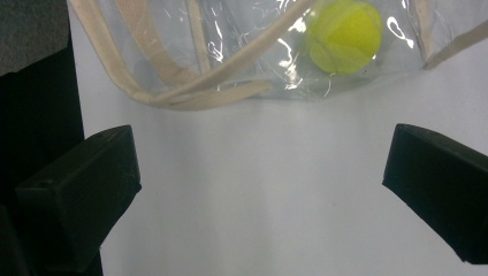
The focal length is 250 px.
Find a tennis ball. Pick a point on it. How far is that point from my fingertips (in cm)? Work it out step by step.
Where the fingertips would meet: pixel (263, 152), depth ≈ 11.2 cm
Tennis ball: pixel (344, 30), depth ≈ 24.5 cm
Forward = object depth − fingertip depth = 24.5 − 11.2 = 13.3 cm
Right of the fingertips ≈ 9.1 cm
Down from the fingertips ≈ -11.2 cm
Total distance = √(forward² + right² + down²) = √(13.3² + 9.1² + (-11.2)²) = 19.6 cm
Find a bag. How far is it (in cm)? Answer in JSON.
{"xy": [196, 54], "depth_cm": 27.3}
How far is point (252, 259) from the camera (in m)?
0.258
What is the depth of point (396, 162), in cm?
8.7
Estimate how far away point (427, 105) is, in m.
0.267
